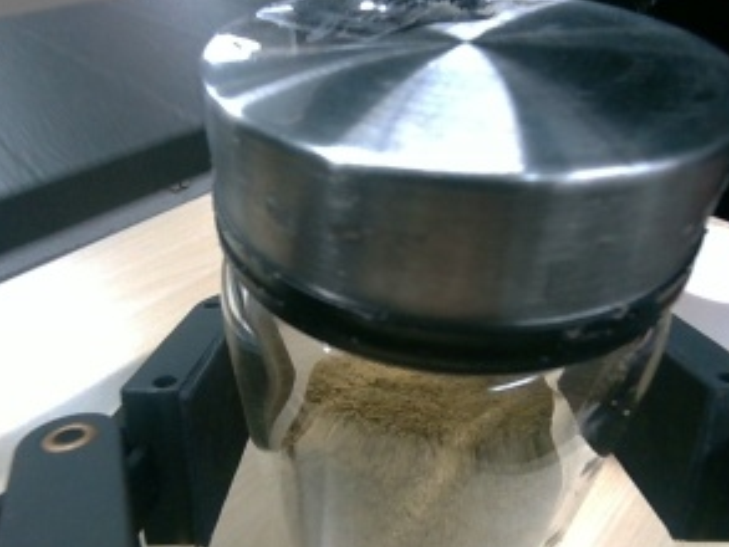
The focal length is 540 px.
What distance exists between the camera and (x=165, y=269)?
1.700ft

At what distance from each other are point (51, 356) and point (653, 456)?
1.501 feet

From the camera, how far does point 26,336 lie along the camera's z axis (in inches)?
17.67

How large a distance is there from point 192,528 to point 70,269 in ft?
1.703

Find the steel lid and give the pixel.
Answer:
(473, 142)

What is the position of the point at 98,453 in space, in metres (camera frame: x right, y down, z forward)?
(-0.031, 0.021, 0.063)

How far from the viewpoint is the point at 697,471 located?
0.239 ft

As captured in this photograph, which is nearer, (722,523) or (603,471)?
(722,523)

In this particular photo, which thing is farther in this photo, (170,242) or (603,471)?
(170,242)

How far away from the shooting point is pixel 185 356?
78 mm

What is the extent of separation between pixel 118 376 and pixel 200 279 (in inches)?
4.86

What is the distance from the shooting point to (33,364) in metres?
0.424

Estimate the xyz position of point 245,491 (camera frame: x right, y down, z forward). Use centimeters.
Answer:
(-7.3, 13.4, 33.1)

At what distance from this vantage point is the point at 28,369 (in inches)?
16.52

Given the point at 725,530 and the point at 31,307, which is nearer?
the point at 725,530

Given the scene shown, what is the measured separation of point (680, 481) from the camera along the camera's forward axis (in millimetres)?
76

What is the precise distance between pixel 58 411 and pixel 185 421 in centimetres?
38.0

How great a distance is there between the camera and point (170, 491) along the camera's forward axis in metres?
0.073
